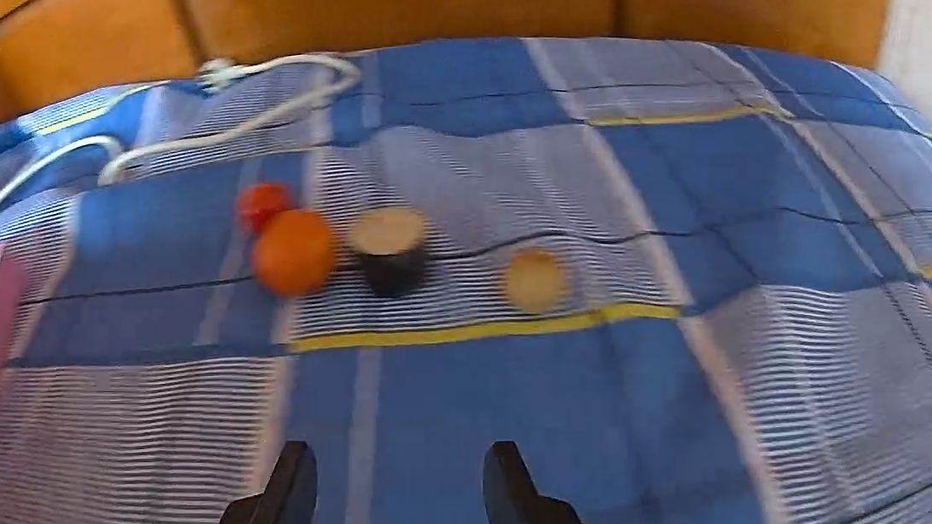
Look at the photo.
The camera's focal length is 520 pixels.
Which of the red tomato at [264, 204] or the small pale fruit at [533, 279] would come nearer the other if slid rightward in the camera's view?

the red tomato

If the gripper were lined up over the red tomato at [264, 204] but meant to reach the small pale fruit at [533, 279], which way should it shift in the image, left or right?

right

